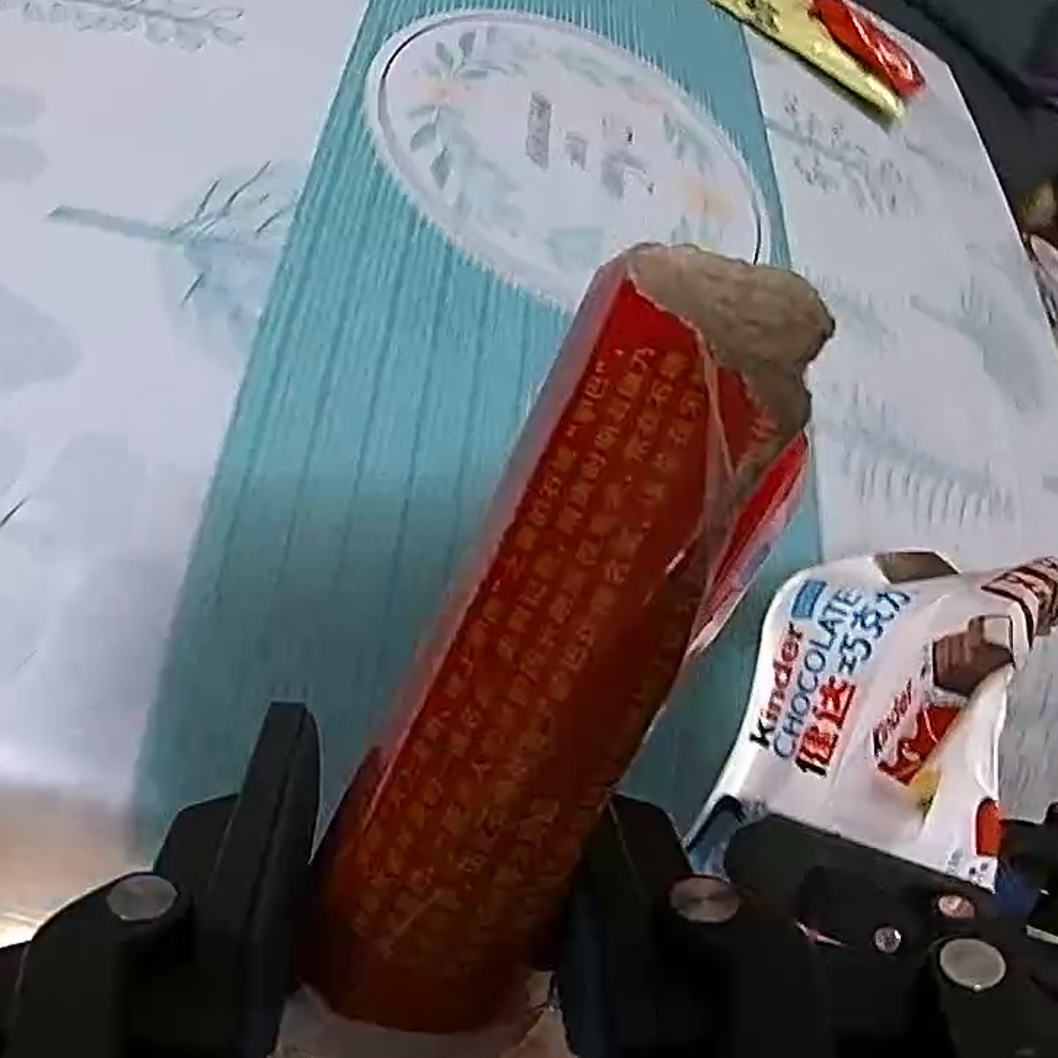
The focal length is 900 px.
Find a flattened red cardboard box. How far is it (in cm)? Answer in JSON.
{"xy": [557, 628], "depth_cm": 7.7}
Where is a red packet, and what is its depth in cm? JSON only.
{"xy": [876, 44], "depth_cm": 49.9}
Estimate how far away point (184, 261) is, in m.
0.30
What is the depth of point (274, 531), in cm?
26.7
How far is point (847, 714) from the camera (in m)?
0.16
